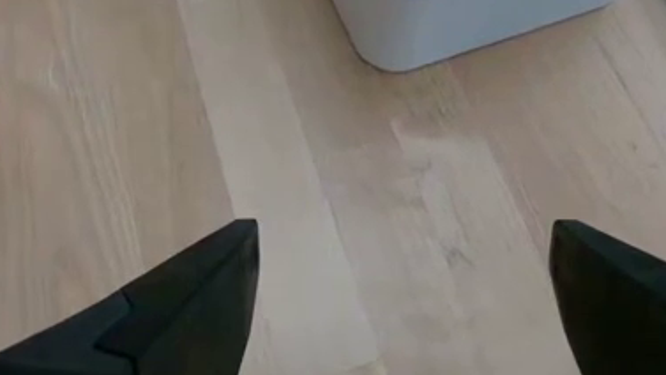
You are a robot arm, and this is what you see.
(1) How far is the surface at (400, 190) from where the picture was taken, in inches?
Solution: 11.8 in
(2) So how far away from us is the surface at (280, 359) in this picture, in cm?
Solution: 26.7 cm
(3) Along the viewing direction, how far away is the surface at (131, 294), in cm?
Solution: 7.6 cm
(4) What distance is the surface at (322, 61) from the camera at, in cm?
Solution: 32.5 cm
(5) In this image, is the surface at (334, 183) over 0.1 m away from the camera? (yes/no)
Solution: yes
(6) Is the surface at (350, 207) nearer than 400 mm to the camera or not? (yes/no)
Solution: yes
